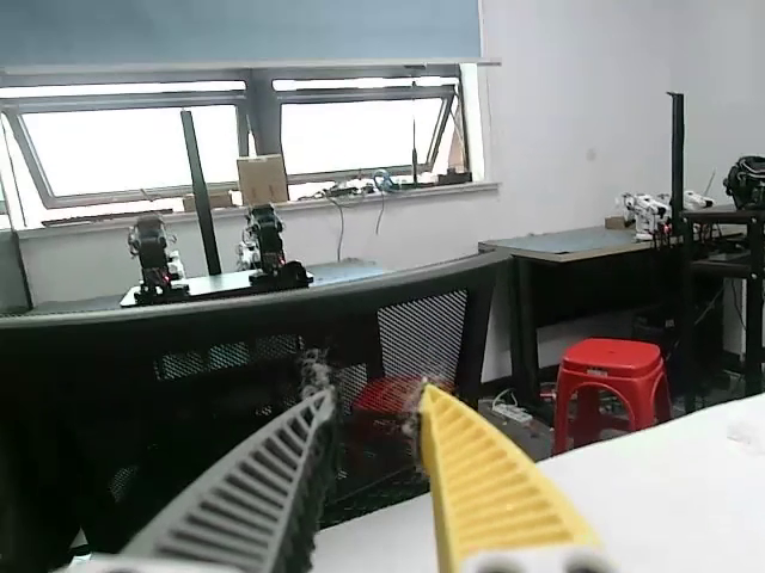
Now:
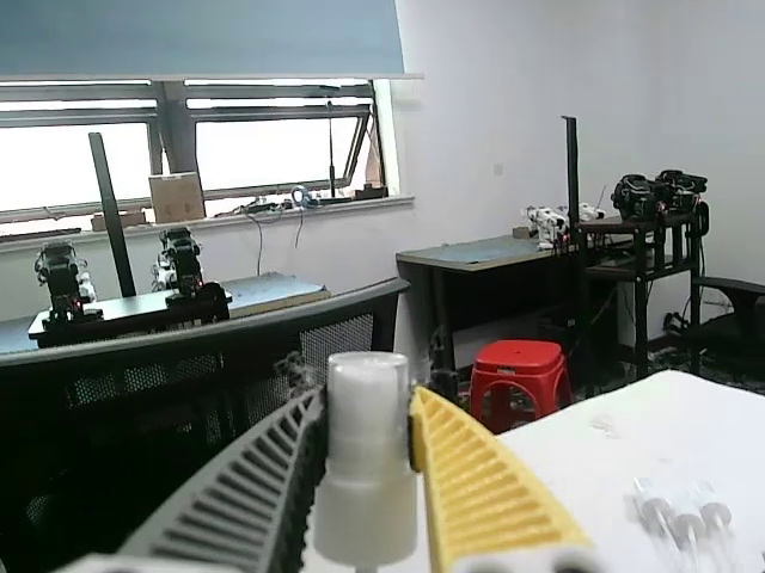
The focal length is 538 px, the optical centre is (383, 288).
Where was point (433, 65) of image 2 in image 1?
[526, 43]
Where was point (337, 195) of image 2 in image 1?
[419, 179]
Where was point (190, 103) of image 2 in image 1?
[276, 84]
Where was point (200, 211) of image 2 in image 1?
[284, 194]
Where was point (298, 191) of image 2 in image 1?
[379, 176]
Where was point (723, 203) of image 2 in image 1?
out of view
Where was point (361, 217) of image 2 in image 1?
[444, 203]
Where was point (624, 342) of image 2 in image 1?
[730, 348]
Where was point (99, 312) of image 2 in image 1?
[186, 287]
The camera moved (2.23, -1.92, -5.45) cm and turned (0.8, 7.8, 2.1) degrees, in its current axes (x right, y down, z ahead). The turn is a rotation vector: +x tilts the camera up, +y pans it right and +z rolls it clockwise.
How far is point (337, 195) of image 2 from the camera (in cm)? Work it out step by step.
Same point in image 1: (419, 179)
Lens distortion: small
With the camera's turn undone = (419, 179) rotated by (-0.8, -7.8, -2.1) degrees = (342, 187)
Shift in y = 187 − 195 = -8 px, too small to triangulate
Estimated depth ≈ 220.1 cm
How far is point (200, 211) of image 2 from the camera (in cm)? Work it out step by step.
Same point in image 1: (284, 194)
Lens distortion: small
With the camera's turn undone = (284, 194) rotated by (-0.8, -7.8, -2.1) degrees = (203, 204)
Shift in y = 204 − 211 = -7 px, too small to triangulate
Estimated depth ≈ 185.2 cm
